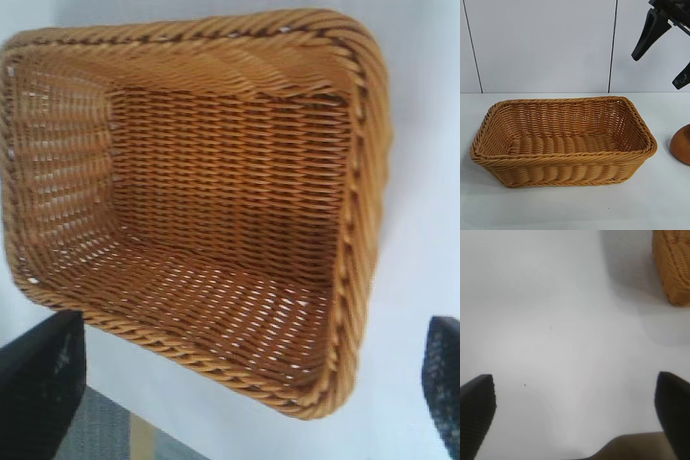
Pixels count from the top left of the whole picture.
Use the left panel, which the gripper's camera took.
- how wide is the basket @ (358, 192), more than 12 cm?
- Yes
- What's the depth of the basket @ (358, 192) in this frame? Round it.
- The basket @ (358, 192) lies at roughly 8 in from the camera.
